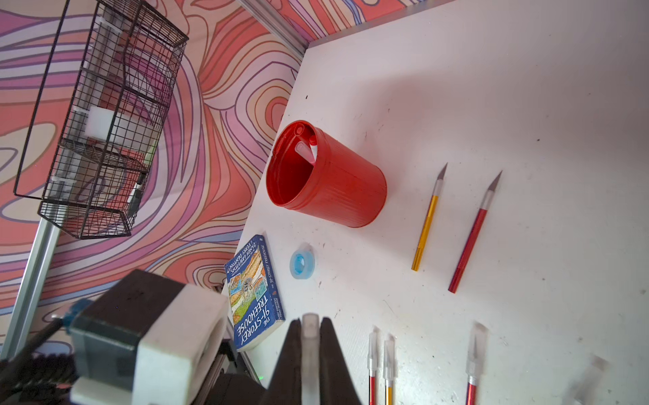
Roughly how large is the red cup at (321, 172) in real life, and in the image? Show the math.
Physical span ≈ 17.6 cm
Edge pixels: (271, 157), (386, 191)
Span in pixels = √((386 - 271)² + (191 - 157)²) = 120 px
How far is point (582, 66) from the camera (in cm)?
22.9
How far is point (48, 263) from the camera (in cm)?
44.9
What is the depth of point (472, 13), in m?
0.321
